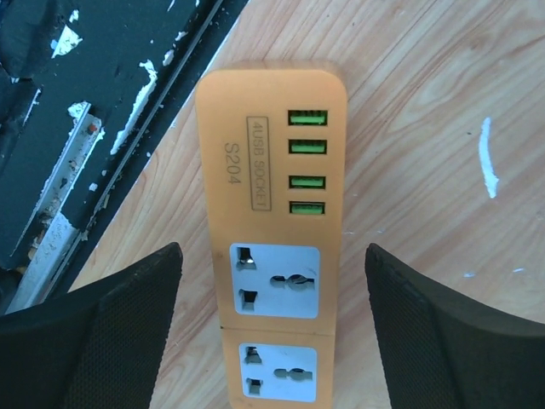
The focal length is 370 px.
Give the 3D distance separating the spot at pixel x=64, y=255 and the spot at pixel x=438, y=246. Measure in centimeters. 18.6 cm.
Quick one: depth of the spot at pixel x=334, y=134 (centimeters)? 11.6 cm.
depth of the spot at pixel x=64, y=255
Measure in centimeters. 19.4 cm.
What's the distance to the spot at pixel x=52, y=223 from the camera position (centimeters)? 18.5 cm.
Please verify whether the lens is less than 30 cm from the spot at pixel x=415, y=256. Yes.
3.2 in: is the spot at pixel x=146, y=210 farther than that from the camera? Yes.
